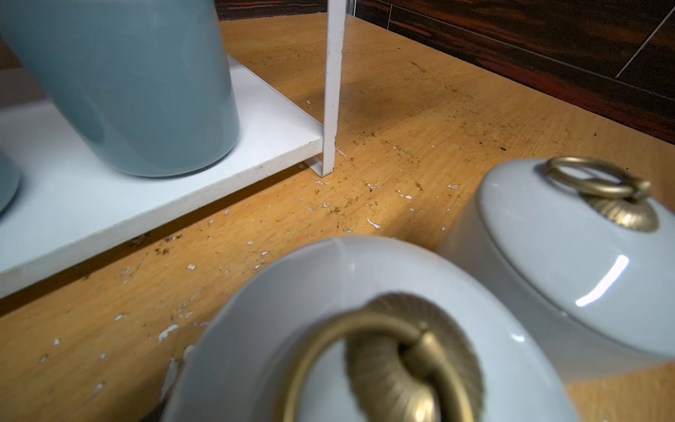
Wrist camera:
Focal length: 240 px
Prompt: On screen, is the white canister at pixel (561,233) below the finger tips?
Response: No.

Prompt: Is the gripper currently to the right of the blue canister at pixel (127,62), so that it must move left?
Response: yes

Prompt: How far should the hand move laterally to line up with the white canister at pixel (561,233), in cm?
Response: Close to 6.3 centimeters right.

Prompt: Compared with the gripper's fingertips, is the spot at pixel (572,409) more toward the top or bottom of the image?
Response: The spot at pixel (572,409) is closer to the bottom edge than the gripper's fingertips.

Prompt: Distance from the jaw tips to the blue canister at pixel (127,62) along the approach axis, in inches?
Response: 1.5 inches in the pointing direction.

